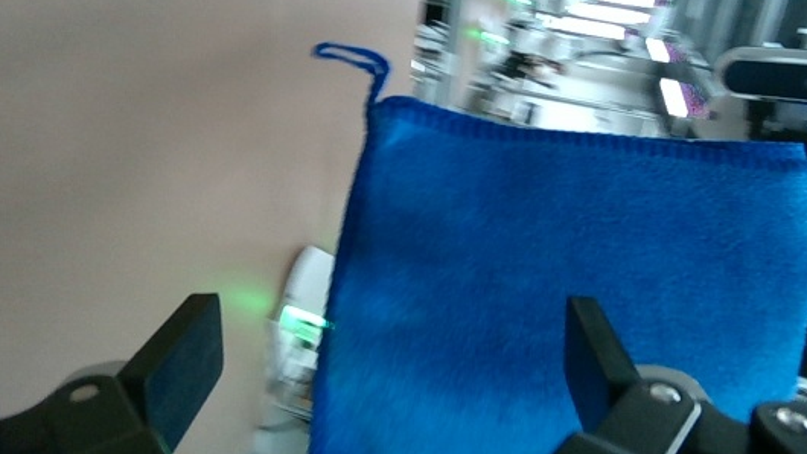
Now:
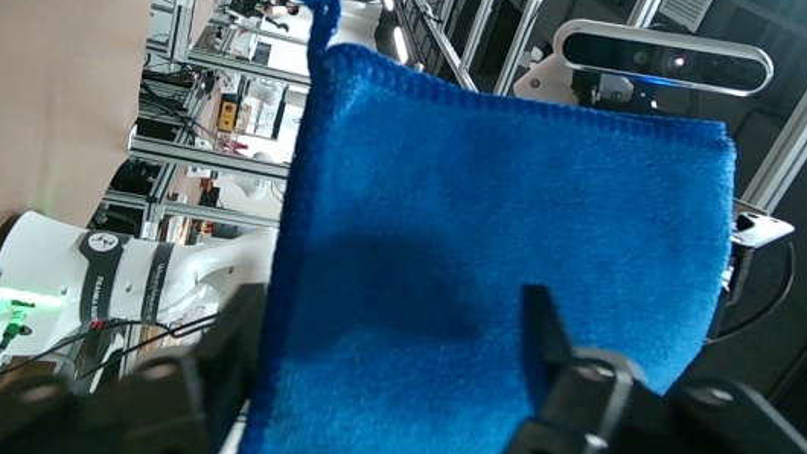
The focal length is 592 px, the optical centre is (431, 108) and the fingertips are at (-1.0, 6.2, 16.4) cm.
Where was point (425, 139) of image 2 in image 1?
[466, 167]
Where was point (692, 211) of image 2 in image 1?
[754, 233]
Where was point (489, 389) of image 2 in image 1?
[512, 378]
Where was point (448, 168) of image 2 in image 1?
[486, 190]
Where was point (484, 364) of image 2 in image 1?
[509, 356]
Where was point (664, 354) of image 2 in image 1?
[732, 380]
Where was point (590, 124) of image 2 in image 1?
[627, 149]
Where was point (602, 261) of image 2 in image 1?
[643, 278]
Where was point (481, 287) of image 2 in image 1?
[512, 291]
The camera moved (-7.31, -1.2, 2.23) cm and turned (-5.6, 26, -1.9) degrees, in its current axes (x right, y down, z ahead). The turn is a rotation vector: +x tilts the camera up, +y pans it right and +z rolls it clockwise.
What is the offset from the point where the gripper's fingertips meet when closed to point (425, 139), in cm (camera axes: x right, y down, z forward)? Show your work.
In image 1: (466, 167)
Lens distortion: small
Without the rotation = (466, 167) rotated by (5.6, -26, 1.9) degrees = (184, 107)
Disparity in x = 184 − 425 = -241 px
Pixels from centre = 184 − 431 = -247 px
Depth = (focal length × move right − pixels from centre × move ahead) / disparity = (592 × (-7.31) − (-247) × 2.23) / (-241) = (-4327.52 − (-550.81)) / (-241) = -3776.71 / (-241) = 15.7 cm
Right of the camera = (x − centre x) × depth / focal length = (425 − 431) × 15.7 / 592 = -0.2 cm
Down from the camera = (y − centre y) × depth / focal length = (139 − 108) × 15.7 / 592 = 0.8 cm
Offset = (right, down, depth) − fingertips = (-0.2, 0.8, 15.7) − (-1.0, 6.2, 16.4) = (0.8, -5.4, -0.7) cm
Between the fingers? no
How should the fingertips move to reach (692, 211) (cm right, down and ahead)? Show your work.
In image 1: (754, 233)
Lens distortion: small
Without the rotation = (754, 233) rotated by (5.6, -26, 1.9) degrees = (453, 167)
Disparity in x = 453 − 692 = -239 px
Pixels from centre = 453 − 431 = 22 px
Depth = (focal length × move right − pixels from centre × move ahead) / disparity = (592 × (-7.31) − 22 × 2.23) / (-239) = (-4327.52 − 49.06) / (-239) = -4376.58 / (-239) = 18.3 cm
Right of the camera = (x − centre x) × depth / focal length = (692 − 431) × 18.3 / 592 = 8.1 cm
Down from the camera = (y − centre y) × depth / focal length = (211 − 108) × 18.3 / 592 = 3.2 cm
Offset = (right, down, depth) − fingertips = (8.1, 3.2, 18.3) − (-1.0, 6.2, 16.4) = (9.1, -3.0, 1.9) cm
Between the fingers? no
